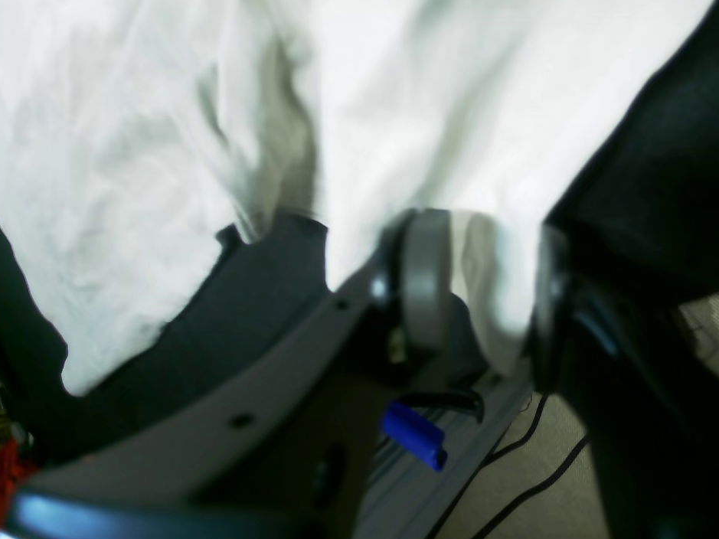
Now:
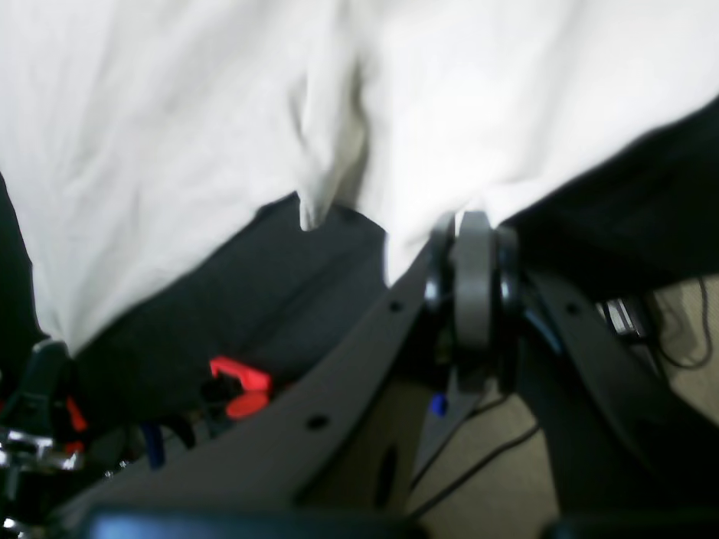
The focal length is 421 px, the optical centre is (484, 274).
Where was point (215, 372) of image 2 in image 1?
hidden
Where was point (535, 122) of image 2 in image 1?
[470, 132]
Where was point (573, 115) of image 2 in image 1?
[509, 120]
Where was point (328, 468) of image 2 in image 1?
on the gripper
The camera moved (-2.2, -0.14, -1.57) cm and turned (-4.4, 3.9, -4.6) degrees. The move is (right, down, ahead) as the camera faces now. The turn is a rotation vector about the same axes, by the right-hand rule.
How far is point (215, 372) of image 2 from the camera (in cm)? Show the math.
In image 1: hidden, so can't triangulate
Depth ≈ 29.6 cm
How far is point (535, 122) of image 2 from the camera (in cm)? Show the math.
In image 1: (470, 132)
Lens distortion: small
Corrected for the turn = (470, 132) rotated by (4.4, -3.9, 4.6) degrees = (454, 92)
Parallax in x = 454 − 535 = -81 px
Pixels from centre = 454 − 484 = -30 px
Depth = (focal length × move right − pixels from centre × move ahead) ÷ parallax = (421 × (-2.2) − (-30) × (-1.57)) ÷ (-81) = (-926.2 − 47.1) ÷ (-81) = -973.3 ÷ (-81) = 12.0 cm
